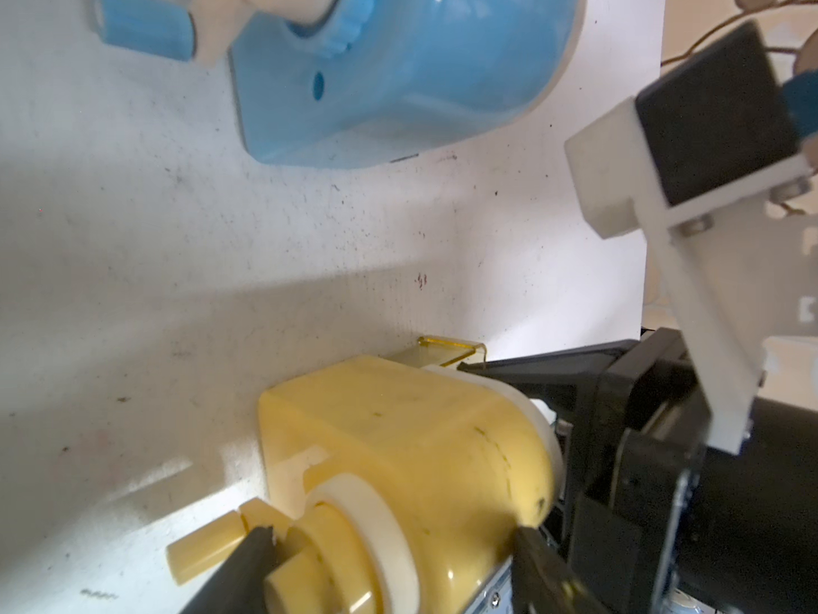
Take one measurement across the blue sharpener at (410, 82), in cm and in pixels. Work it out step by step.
Actual size ≈ 8.8 cm
Edges: (233, 82), (553, 82)
Size in the image = 553 - 233 = 320 px
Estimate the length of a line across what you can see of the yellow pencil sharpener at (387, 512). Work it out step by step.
Actual size ≈ 8.4 cm
Edges: (258, 433), (490, 575)
Size in the image = √((490 - 258)² + (575 - 433)²) = 272 px
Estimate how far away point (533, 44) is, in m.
0.082
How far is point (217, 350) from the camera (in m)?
0.120
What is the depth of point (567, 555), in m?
0.118
